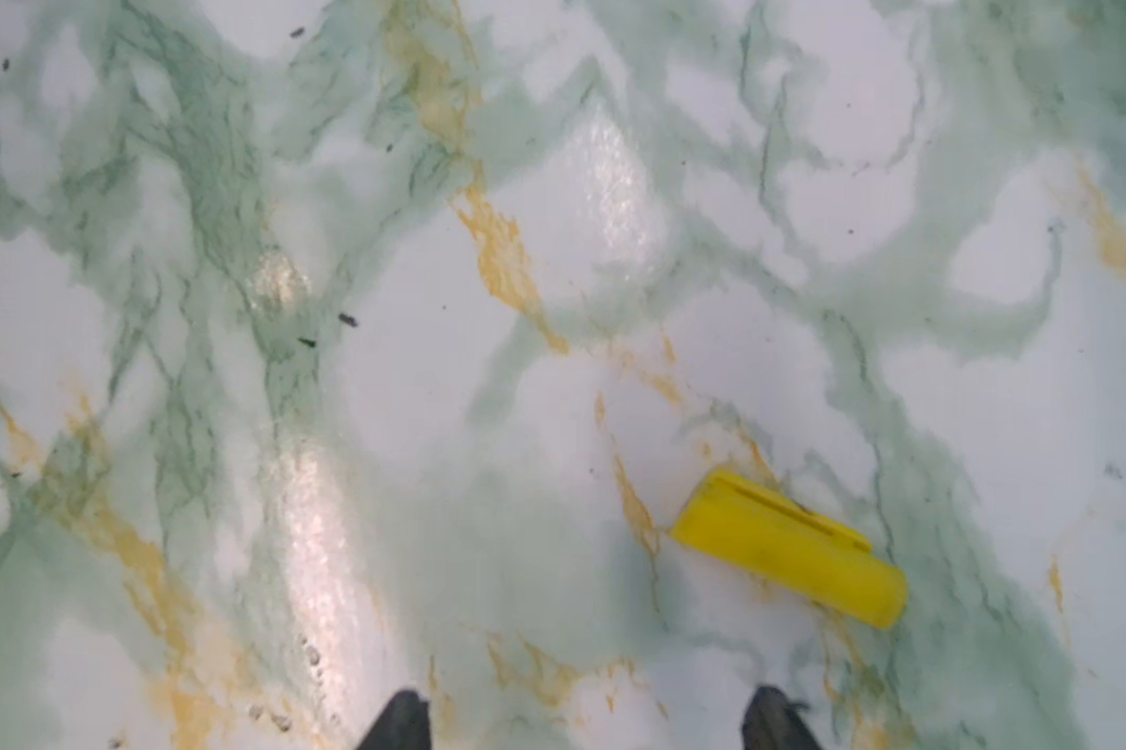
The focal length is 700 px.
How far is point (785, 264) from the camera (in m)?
0.141
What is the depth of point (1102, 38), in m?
0.138
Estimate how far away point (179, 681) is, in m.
0.147
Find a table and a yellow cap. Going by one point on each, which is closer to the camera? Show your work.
Table: at (173, 152), depth ≈ 15.6 cm
Yellow cap: at (791, 549), depth ≈ 12.8 cm
Compare the depths: 12.8 < 15.6
Closer to the camera: yellow cap
